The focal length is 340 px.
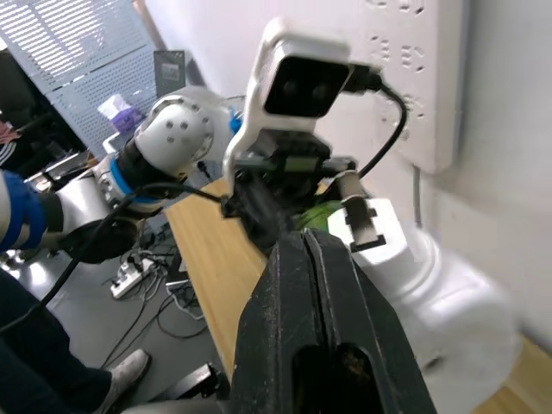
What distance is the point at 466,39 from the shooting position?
0.775 ft

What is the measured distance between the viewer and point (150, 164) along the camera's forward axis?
0.896 feet

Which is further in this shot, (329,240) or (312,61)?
(312,61)

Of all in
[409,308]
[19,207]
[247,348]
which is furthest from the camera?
[19,207]

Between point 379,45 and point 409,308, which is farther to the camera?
point 379,45

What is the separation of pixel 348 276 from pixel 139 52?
1.38 meters

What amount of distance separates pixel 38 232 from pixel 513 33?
379mm

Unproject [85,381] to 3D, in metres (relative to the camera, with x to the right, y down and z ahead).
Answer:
(-0.605, 0.546, 1.023)

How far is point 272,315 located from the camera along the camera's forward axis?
6.4cm

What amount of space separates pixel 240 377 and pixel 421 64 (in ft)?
0.84

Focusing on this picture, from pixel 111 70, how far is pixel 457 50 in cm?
126.3

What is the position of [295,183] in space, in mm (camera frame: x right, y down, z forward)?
(9, -13, 198)

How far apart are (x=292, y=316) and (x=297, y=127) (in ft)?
0.50

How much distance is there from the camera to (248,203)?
0.18m

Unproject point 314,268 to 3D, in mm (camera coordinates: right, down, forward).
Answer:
(8, 14, 75)

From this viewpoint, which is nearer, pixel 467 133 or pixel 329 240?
pixel 329 240

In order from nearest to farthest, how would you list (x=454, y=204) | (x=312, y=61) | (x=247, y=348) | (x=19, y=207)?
1. (x=247, y=348)
2. (x=312, y=61)
3. (x=19, y=207)
4. (x=454, y=204)

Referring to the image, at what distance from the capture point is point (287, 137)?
7.55 inches

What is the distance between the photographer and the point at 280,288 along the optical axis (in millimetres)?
68

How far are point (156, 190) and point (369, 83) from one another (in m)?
0.19

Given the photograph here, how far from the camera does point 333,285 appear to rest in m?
0.07

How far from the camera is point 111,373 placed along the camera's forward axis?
1.14m

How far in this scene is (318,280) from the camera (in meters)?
0.07
